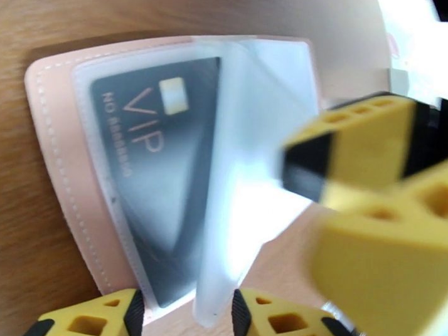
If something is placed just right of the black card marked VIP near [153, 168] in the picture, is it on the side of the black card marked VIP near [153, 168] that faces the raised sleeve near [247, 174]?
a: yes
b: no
a: yes
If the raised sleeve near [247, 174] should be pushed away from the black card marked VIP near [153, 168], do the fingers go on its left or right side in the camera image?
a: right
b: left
b: left
